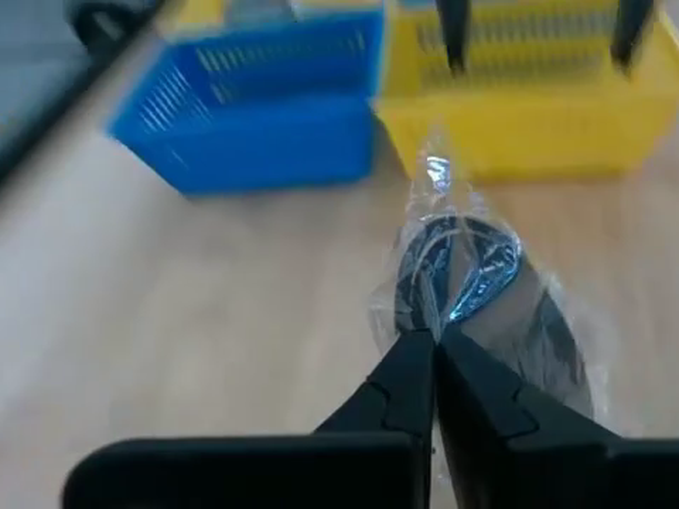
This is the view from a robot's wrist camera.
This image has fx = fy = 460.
Prompt: The pouch at (x=474, y=289) and pixel (x=331, y=132): which is further from the camera? Reply in plain English.
Response: For the pouch at (x=474, y=289) versus pixel (x=331, y=132), the deeper object is pixel (x=331, y=132).

Prompt: What distance is pixel (x=604, y=359) from the camera at in inches? Reply in plain English.
Response: From the viewpoint of this photo, pixel (x=604, y=359) is 7.0 in away.

Prompt: What is the distance between the camera and pixel (x=606, y=228) in inches? Reply in plain English.
Response: The distance from the camera to pixel (x=606, y=228) comes out to 8.5 in.

